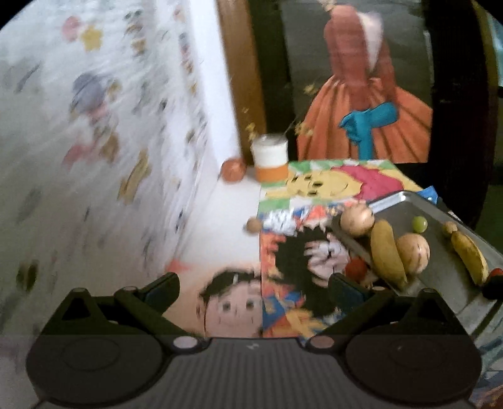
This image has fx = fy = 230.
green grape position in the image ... 420,223
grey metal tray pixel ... 446,271
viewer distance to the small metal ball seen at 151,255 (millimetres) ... not found
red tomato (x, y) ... 355,269
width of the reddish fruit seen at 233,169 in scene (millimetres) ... 63
